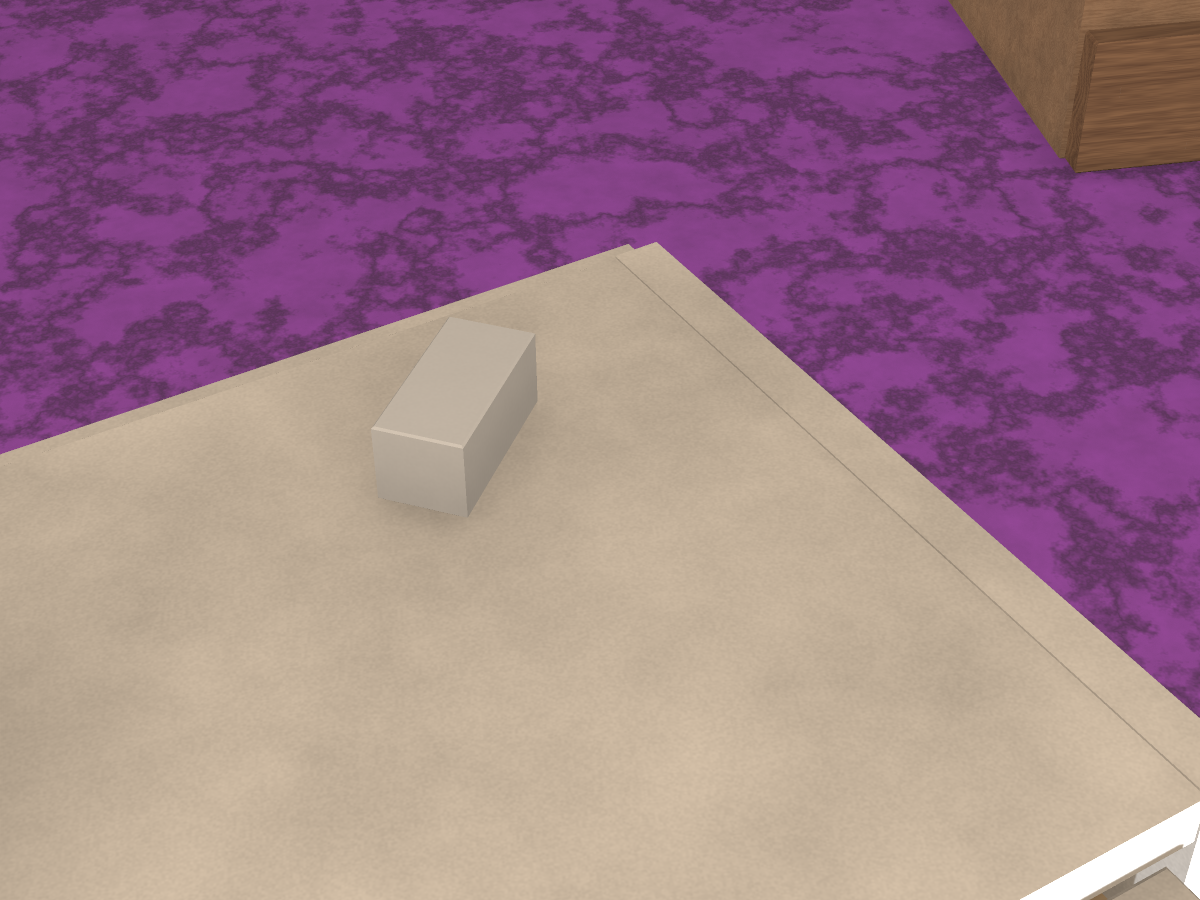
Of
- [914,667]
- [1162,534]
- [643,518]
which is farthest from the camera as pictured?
[1162,534]

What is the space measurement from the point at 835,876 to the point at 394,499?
0.125m

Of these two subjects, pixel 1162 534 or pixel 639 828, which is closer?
pixel 639 828

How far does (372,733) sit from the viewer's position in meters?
0.341

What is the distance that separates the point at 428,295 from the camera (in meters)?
2.609

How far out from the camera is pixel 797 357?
2.493 meters

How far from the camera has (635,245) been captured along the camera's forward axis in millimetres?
2702

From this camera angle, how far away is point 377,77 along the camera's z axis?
309.4cm

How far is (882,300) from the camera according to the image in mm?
2592

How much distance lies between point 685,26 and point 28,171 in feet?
3.638

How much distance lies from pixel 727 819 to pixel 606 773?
2.3 cm

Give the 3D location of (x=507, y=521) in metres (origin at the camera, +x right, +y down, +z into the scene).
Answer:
(-0.019, 0.014, 0.385)

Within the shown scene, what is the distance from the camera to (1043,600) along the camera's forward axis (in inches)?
14.40

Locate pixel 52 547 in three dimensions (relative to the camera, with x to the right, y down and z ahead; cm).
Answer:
(-10.9, 1.9, 38.0)

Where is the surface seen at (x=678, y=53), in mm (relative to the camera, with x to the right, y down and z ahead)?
(130, -657, 3151)

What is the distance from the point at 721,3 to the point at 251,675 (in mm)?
3063

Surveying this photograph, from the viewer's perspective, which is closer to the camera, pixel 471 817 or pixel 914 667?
pixel 471 817

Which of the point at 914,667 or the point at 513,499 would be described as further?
the point at 513,499

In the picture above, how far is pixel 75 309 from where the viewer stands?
2.589 meters

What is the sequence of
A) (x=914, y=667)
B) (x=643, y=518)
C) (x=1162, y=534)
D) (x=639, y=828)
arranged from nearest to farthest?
1. (x=639, y=828)
2. (x=914, y=667)
3. (x=643, y=518)
4. (x=1162, y=534)

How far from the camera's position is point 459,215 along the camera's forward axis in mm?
2767

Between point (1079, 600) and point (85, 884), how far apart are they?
6.314 feet

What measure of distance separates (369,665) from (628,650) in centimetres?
4.8
